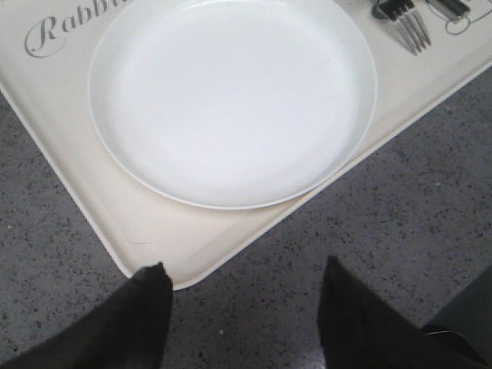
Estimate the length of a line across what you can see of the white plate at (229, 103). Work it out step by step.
Actual span ≈ 18.3 cm
Opposite edges: (91, 104), (374, 104)
Span in the image = 374 - 91 = 283 px
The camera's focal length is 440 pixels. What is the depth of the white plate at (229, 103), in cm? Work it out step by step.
Depth = focal length · actual span / span in the image = 440 · 18.3 / 283 = 28.5 cm
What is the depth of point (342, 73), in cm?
30.9
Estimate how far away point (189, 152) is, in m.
0.29
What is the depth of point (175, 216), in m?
0.28
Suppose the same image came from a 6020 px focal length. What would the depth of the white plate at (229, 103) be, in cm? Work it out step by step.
Depth = focal length · actual span / span in the image = 6020 · 18.3 / 283 = 389.3 cm
